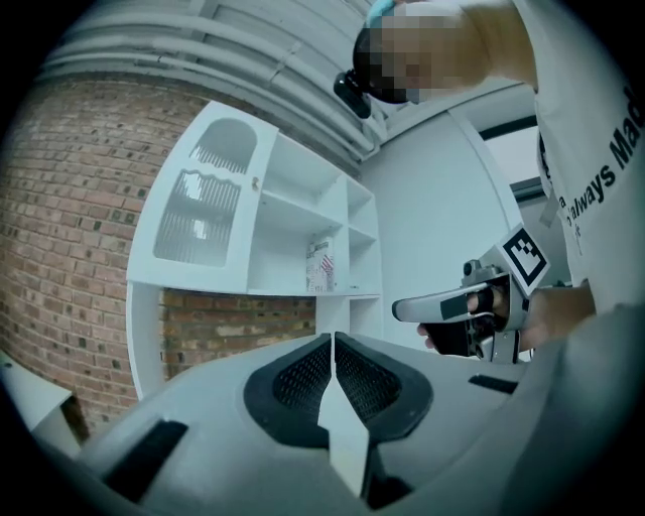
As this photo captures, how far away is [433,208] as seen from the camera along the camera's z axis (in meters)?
0.90

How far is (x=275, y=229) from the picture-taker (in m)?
0.71

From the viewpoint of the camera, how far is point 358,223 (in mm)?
984

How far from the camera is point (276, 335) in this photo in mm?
688

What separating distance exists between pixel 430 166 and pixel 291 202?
112.5cm

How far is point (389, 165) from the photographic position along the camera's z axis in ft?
4.00

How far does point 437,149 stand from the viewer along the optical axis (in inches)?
34.91

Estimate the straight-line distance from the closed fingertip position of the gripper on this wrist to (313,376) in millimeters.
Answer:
39

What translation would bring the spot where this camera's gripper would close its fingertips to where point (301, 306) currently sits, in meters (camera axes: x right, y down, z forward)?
(-0.147, 0.217, 0.700)

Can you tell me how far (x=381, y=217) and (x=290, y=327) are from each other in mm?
1064

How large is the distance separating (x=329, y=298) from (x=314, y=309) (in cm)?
20.8

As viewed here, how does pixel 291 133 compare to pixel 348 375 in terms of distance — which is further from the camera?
pixel 291 133

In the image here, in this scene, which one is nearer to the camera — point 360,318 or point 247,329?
point 247,329

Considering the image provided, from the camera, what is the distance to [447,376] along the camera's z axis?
1.76 inches

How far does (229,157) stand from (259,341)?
2.444 ft

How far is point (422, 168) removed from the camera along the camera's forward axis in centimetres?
98.1

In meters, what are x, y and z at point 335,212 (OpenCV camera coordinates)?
(0.041, -0.234, 0.756)

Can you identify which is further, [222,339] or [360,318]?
[360,318]

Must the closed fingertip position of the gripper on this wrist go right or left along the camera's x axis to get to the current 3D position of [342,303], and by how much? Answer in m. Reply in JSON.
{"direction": "right", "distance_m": 0.057}

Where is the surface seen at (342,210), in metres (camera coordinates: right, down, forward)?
(0.074, -0.234, 0.723)

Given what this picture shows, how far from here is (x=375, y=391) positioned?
63 millimetres

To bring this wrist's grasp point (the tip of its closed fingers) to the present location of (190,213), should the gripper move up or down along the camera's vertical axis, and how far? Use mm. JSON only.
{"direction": "up", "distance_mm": 166}

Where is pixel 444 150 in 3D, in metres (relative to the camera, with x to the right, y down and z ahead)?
(0.899, -0.821, 0.844)

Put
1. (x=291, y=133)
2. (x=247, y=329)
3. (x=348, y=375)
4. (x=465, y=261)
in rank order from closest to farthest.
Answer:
(x=348, y=375), (x=247, y=329), (x=465, y=261), (x=291, y=133)

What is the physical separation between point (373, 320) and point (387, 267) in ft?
1.49

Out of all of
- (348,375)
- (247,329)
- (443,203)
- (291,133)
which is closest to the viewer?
(348,375)

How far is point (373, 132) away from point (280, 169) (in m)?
0.98
